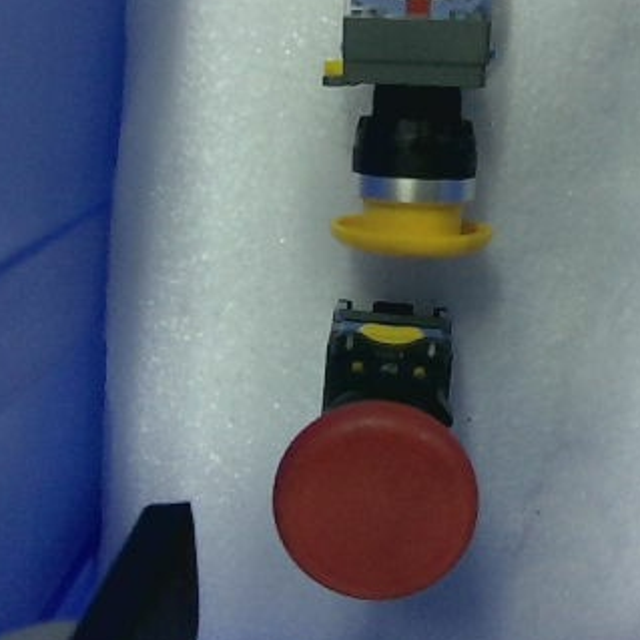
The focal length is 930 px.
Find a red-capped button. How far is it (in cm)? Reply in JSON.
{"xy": [376, 486], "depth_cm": 17.0}
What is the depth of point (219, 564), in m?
0.26
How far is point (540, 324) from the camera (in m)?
0.24
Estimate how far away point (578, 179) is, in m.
0.24
